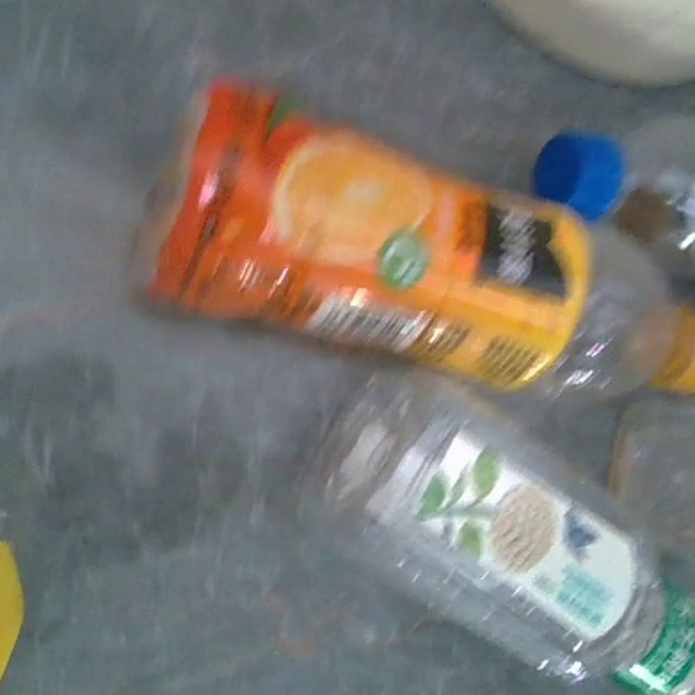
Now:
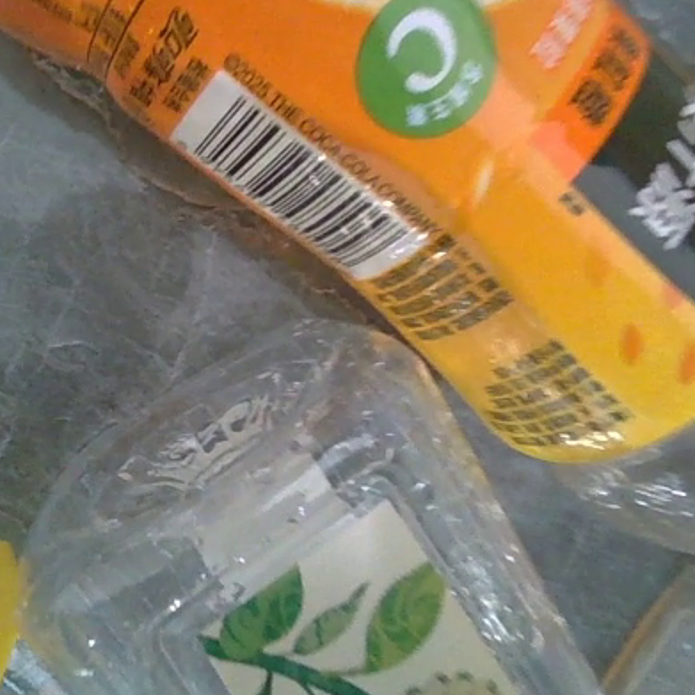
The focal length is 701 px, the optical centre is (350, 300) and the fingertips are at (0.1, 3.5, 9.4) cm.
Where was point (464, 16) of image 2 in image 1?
[408, 238]
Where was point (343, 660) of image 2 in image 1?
[470, 499]
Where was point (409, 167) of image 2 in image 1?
[408, 301]
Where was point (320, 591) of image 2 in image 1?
[448, 477]
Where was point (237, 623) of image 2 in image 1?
[423, 505]
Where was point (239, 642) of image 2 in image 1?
[427, 511]
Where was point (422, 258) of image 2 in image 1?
[426, 330]
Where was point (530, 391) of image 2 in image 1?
[496, 361]
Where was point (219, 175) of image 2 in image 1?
[327, 334]
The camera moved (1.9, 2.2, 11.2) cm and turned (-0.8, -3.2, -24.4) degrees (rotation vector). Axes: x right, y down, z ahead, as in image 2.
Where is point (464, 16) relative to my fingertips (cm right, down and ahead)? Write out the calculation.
Same point in image 1: (408, 238)
Lens distortion: small
With the camera's turn undone = (408, 238) rotated by (0.8, 3.2, 24.4) degrees = (469, 266)
Shift in y = 266 - 16 = 250 px
Pixels from centre = 266 - 300 = -34 px
Depth = (focal length * move down - pixels from centre * move ahead) / shift = (701 * 2.2 - (-34) * 11.2) / 250 = (1542.2 - (-380.8)) / 250 = 1923 / 250 = 7.7 cm
Right of the camera = (x - centre x) * depth / focal length = (464 - 350) * 7.7 / 701 = 1.3 cm
Down from the camera = (y - centre y) * depth / focal length = (16 - 300) * 7.7 / 701 = -3.1 cm
From the fingertips = (right, down, depth) - fingertips = (1.3, -3.1, 7.7) - (0.1, 3.5, 9.4) = (1.2, -6.6, -1.7) cm
Would the fingertips close on that exact spot? no
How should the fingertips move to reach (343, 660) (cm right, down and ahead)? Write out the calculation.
Same point in image 1: (470, 499)
Lens distortion: small
With the camera's turn undone = (470, 499) rotated by (0.8, 3.2, 24.4) degrees = (417, 530)
Shift in y = 530 - 660 = -130 px
Pixels from centre = 530 - 300 = 230 px
Depth = (focal length * move down - pixels from centre * move ahead) / shift = (701 * 2.2 - 230 * 11.2) / (-130) = (1542.2 - 2576) / (-130) = -1033.8 / (-130) = 8.0 cm
Right of the camera = (x - centre x) * depth / focal length = (343 - 350) * 8.0 / 701 = -0.1 cm
Down from the camera = (y - centre y) * depth / focal length = (660 - 300) * 8.0 / 701 = 4.1 cm
From the fingertips = (right, down, depth) - fingertips = (-0.1, 4.1, 8.0) - (0.1, 3.5, 9.4) = (-0.2, 0.6, -1.4) cm
Would the fingertips close on that exact spot? yes
